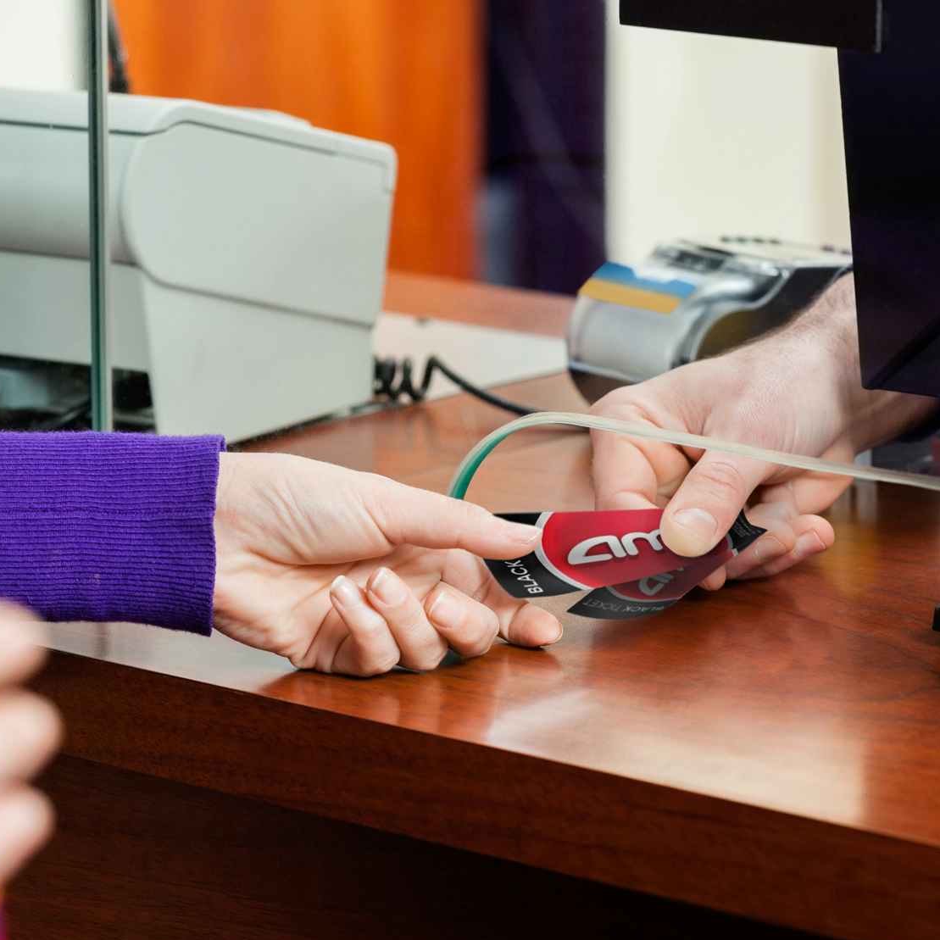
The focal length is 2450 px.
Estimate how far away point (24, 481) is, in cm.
100.5
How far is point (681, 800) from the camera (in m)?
0.83
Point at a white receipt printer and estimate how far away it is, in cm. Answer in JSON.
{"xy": [180, 241], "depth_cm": 126.9}
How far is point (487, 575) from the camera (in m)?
1.00
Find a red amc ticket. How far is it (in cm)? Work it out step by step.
Pixel: (612, 561)
Endpoints: (487, 564), (762, 531)
Size in pixels = √((762 - 487)² + (564 - 531)²) = 277 px
Real size ≈ 11.0 cm
Depth = focal length · real size / size in pixels = 2450 · 11.0 / 277 = 97.3 cm
